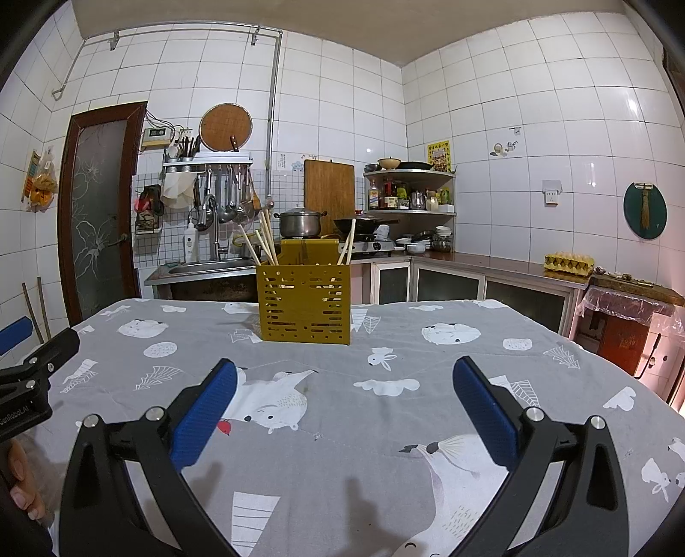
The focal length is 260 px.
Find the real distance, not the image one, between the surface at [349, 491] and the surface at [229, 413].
0.15 metres.
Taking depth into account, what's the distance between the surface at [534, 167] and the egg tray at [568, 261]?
0.73 metres.
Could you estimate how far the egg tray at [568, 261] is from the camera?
1.02 metres.
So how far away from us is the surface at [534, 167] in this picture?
1.31 metres.
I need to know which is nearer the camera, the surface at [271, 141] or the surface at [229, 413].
The surface at [229, 413].
